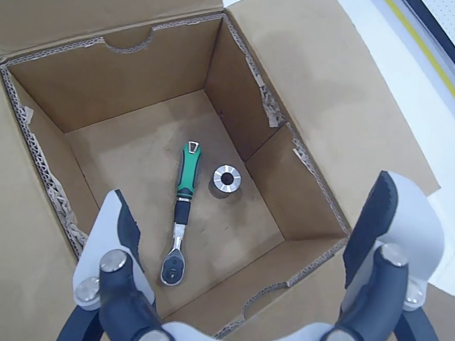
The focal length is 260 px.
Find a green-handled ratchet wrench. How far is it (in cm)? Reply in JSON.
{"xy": [182, 213], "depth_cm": 34.9}
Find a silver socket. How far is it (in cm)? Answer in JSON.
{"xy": [226, 179], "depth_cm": 36.2}
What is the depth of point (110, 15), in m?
0.236
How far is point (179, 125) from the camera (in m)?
0.402
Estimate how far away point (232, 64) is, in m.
0.317
